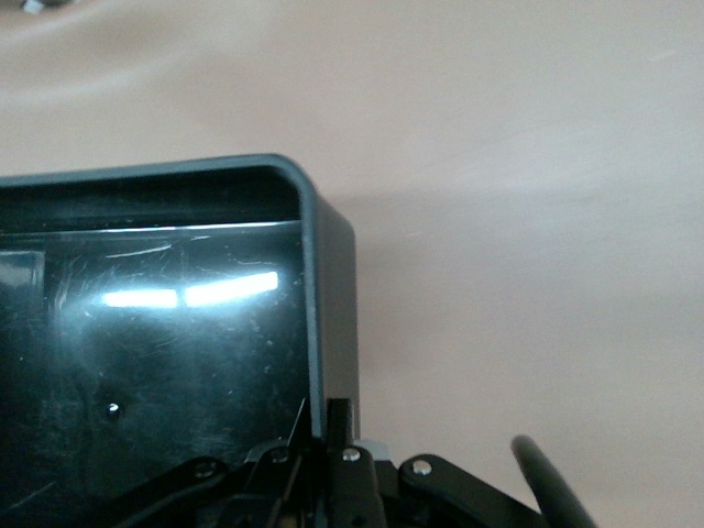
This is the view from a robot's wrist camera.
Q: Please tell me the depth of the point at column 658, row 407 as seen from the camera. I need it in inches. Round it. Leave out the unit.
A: 14
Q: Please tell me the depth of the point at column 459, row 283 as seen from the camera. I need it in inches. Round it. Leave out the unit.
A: 14
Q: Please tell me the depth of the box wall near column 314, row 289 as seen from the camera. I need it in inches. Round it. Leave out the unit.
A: 5
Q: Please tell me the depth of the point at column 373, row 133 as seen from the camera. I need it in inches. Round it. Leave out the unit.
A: 14
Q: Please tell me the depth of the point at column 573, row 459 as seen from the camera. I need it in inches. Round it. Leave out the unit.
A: 14
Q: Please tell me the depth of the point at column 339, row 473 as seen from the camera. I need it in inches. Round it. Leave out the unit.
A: 4
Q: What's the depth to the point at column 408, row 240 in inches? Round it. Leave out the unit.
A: 14
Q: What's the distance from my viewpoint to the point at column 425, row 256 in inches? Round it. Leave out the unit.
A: 14
